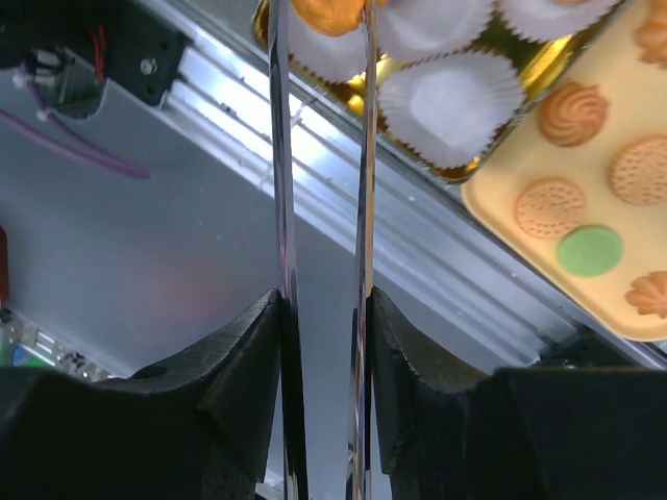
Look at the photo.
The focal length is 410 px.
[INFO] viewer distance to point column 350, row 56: 10.7 in
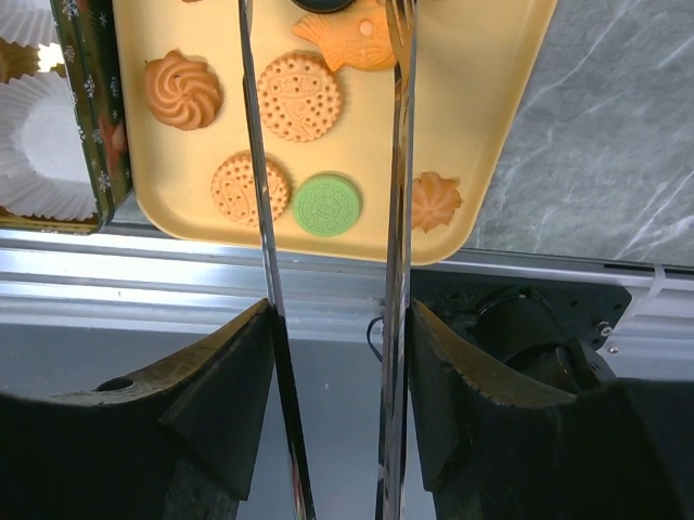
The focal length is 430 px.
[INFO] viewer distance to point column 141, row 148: 9.9 in
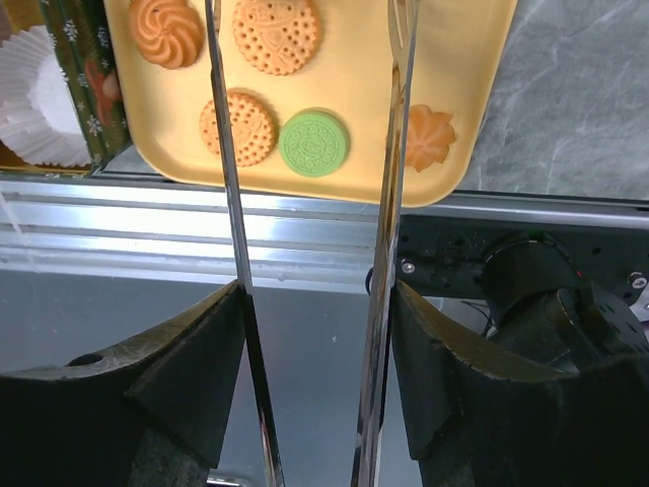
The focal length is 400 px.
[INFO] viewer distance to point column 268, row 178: 10.9 in
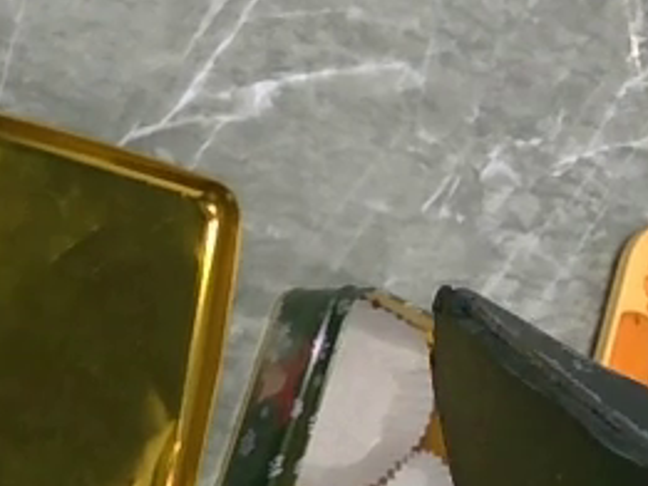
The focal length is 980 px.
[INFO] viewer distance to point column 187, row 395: 15.6 in
